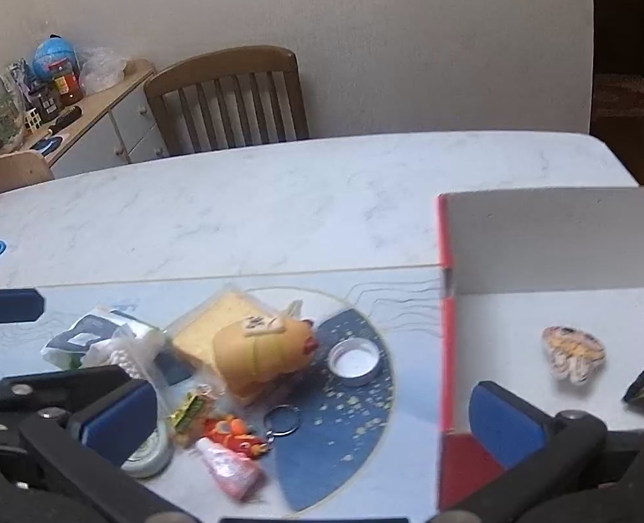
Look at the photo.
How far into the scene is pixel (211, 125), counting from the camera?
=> 138 cm
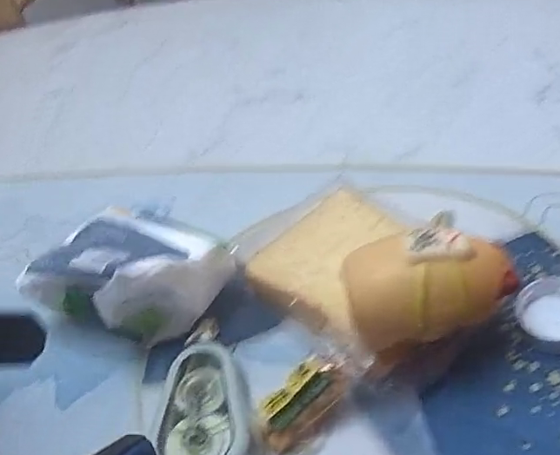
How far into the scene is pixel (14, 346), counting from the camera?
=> 21 cm
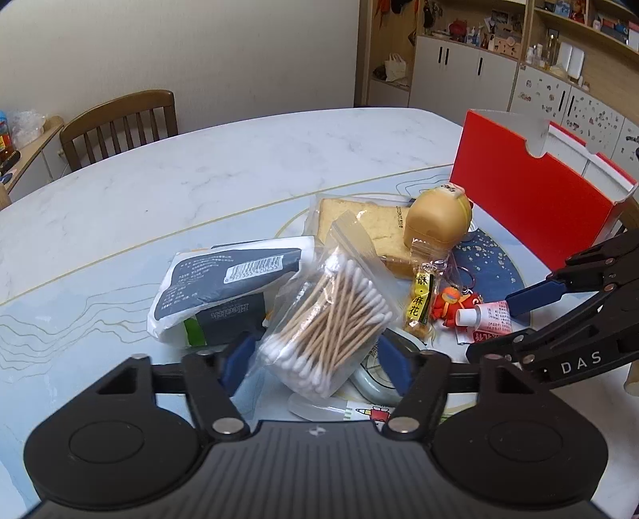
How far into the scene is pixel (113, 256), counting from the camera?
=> 26 cm
